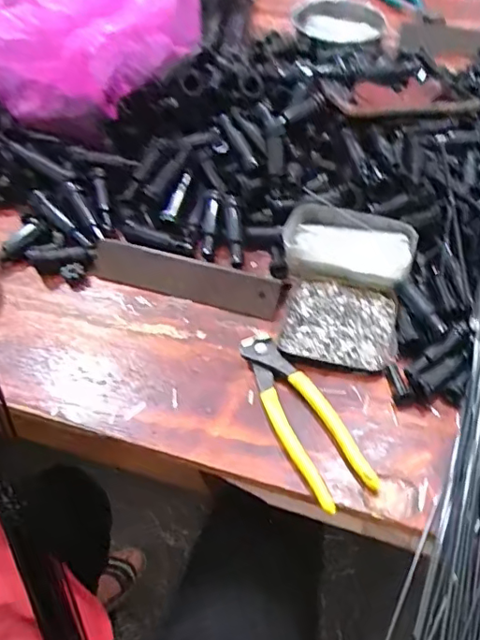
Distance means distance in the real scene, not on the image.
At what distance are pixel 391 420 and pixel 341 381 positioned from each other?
5.5cm

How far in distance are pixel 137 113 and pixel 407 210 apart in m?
0.297

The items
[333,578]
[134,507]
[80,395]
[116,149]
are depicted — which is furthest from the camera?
[134,507]

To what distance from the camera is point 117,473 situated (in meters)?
1.166

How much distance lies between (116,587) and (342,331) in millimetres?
778

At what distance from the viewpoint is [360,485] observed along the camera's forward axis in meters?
0.385

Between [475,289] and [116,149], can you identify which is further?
[116,149]

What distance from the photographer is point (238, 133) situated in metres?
0.588

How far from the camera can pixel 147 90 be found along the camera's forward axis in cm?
62.8

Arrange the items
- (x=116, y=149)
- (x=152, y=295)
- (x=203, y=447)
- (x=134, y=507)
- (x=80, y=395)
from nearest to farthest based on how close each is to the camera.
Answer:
1. (x=203, y=447)
2. (x=80, y=395)
3. (x=152, y=295)
4. (x=116, y=149)
5. (x=134, y=507)

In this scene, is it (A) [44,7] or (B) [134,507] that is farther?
(B) [134,507]

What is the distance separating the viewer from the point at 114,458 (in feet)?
3.835

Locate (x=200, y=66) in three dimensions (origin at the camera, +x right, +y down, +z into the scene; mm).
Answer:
(-30, -250, 625)

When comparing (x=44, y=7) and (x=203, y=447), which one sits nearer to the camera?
(x=203, y=447)

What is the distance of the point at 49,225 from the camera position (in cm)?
58.7

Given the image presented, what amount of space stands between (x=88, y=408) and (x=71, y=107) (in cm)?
32.3

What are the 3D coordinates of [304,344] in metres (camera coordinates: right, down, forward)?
(0.059, 0.024, 0.474)

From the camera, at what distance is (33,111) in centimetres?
63.6

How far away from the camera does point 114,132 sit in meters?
0.629

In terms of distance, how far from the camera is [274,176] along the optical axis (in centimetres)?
56.3

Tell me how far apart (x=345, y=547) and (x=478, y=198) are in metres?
0.754

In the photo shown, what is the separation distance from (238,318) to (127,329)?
0.097 meters

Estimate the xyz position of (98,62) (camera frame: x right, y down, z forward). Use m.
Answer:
(-0.118, -0.227, 0.581)
